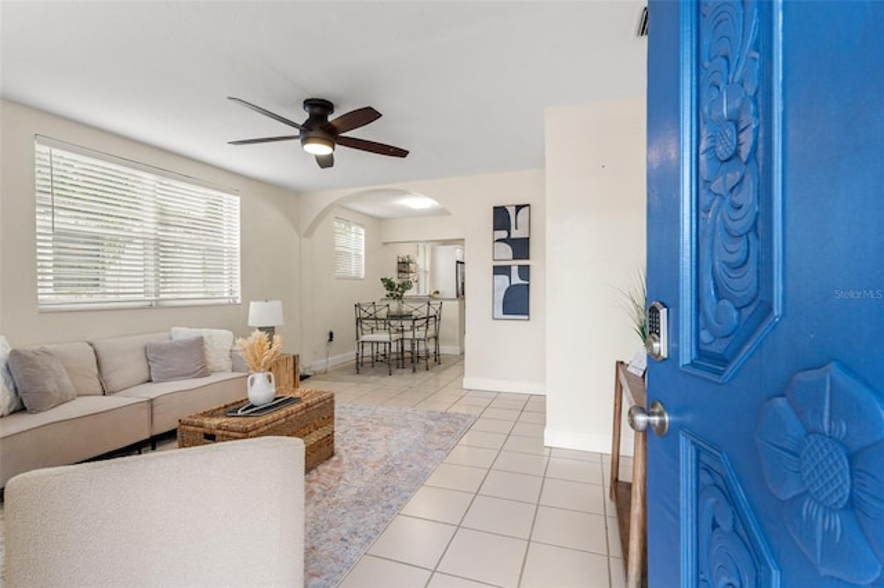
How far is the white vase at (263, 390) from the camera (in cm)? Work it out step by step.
Endpoints: (260, 372), (260, 405)
True size ≈ 21.1 cm
Size in the image = 405 − 372 = 33 px
Focal length ≈ 390 px
Distance from the camera = focal length × true size / size in the image = 390 × 21.1 / 33 = 249.4 cm
